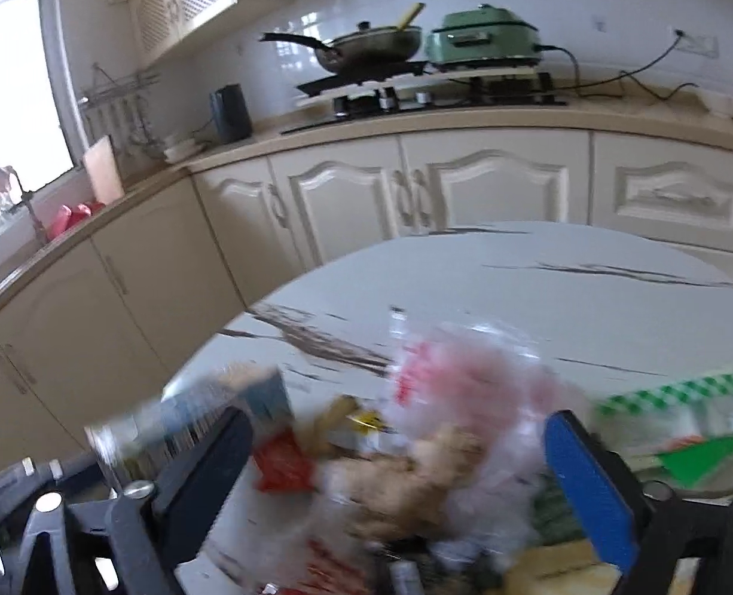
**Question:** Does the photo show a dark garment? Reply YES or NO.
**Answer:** NO

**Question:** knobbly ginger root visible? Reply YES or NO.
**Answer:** YES

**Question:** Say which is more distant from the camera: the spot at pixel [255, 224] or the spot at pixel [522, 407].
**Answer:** The spot at pixel [255, 224]

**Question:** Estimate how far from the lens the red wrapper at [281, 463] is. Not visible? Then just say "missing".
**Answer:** Around 18 cm

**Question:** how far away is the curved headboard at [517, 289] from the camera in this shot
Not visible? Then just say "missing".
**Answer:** missing

